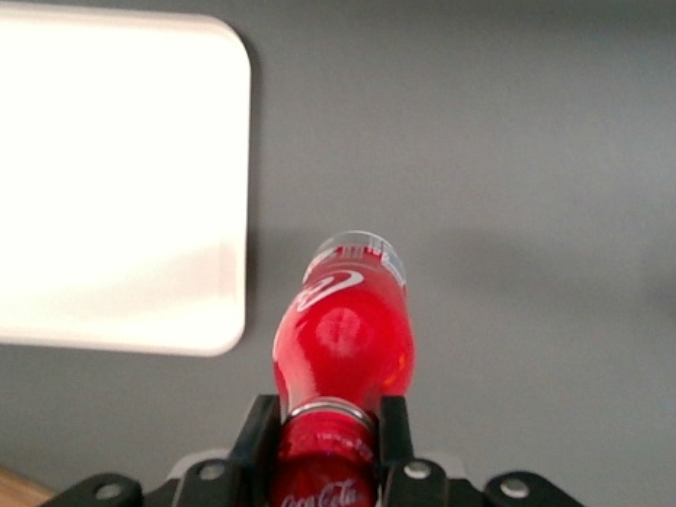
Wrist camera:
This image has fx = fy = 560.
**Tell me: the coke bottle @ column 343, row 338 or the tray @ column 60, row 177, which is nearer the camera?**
the coke bottle

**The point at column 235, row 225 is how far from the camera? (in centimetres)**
45.7 centimetres

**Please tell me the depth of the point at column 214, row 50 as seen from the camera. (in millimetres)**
419 millimetres

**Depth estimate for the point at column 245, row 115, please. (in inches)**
17.0 inches

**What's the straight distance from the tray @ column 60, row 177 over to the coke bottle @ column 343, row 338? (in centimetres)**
35.6 centimetres

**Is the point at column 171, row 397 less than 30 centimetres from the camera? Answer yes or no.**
no

